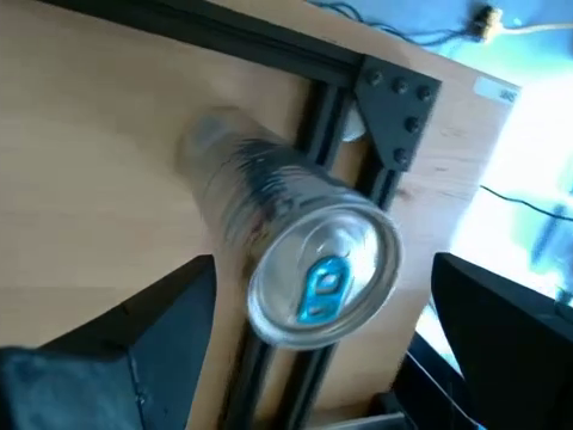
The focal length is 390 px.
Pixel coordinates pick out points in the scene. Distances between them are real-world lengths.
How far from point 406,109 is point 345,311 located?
6.45 inches

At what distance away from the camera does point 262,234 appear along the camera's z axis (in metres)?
0.112

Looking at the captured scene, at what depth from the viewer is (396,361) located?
1.275 feet

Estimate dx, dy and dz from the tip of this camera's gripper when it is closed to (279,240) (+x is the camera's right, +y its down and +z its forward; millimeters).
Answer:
(-12, -11, 0)

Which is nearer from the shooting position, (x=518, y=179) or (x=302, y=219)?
(x=302, y=219)

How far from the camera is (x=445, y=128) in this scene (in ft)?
0.960

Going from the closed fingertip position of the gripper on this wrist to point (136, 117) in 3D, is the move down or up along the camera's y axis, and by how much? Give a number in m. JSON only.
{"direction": "up", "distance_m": 0.070}

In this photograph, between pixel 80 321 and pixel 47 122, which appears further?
pixel 80 321

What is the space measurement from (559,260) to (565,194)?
50.9 cm

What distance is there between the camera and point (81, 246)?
0.220 meters

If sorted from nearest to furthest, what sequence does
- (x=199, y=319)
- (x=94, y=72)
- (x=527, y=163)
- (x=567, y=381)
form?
(x=567, y=381), (x=199, y=319), (x=94, y=72), (x=527, y=163)

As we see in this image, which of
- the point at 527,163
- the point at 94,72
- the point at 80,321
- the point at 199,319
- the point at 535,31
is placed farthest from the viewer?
the point at 527,163

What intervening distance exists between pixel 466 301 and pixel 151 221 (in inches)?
7.41

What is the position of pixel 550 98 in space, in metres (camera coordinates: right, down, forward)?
(1.312, -0.577, 1.900)

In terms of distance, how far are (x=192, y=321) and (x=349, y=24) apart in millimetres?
207

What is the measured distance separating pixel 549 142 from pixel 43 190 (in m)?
2.411

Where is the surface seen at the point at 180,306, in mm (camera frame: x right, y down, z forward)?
(-22, 19, 79)

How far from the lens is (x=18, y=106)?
18.2 centimetres

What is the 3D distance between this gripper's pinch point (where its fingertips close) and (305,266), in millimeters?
8

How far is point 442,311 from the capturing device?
0.100m

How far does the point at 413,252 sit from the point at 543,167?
2.214 metres

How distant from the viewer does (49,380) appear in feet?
0.141

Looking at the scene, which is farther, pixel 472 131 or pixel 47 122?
pixel 472 131

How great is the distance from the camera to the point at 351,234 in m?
0.117

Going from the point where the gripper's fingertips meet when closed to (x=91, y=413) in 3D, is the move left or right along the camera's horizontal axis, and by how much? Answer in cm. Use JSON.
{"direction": "left", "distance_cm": 3.6}

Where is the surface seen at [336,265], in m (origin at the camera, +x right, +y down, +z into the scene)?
(0.015, 0.015, 0.116)

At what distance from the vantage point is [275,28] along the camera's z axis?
0.198 meters
